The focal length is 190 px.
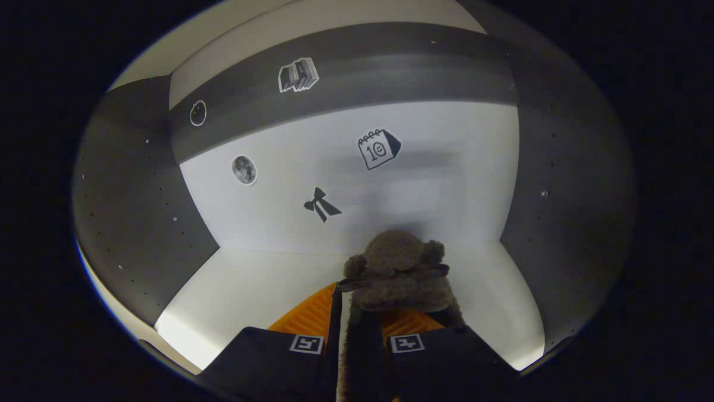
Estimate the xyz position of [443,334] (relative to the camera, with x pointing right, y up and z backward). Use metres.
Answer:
(0.041, -0.070, -0.059)

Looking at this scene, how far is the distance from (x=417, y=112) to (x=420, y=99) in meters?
0.02

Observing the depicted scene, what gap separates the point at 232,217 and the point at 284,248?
10.3 cm

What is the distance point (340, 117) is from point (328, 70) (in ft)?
0.20

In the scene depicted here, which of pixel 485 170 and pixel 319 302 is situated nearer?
pixel 319 302

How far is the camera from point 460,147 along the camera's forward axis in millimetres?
166

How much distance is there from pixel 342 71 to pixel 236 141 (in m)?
0.15

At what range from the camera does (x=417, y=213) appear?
0.681 ft

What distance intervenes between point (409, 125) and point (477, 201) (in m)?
0.12

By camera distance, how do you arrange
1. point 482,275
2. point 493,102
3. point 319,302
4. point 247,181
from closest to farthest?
point 319,302
point 493,102
point 482,275
point 247,181

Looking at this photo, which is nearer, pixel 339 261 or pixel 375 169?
pixel 375 169

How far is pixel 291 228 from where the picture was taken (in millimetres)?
243

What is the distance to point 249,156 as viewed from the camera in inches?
7.85

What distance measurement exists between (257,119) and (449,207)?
249 millimetres

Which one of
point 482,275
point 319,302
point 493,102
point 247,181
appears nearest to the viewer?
point 319,302

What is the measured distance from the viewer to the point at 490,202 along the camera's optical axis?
0.19 metres

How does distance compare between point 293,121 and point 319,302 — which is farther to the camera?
point 293,121

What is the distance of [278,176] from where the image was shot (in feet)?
0.68

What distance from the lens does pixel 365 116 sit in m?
0.17

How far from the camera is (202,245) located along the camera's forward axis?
0.26 meters

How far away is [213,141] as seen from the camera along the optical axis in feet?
0.63

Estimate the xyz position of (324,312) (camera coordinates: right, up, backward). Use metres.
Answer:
(-0.020, -0.079, -0.098)

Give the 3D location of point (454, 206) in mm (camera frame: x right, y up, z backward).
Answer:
(112, -7, -197)
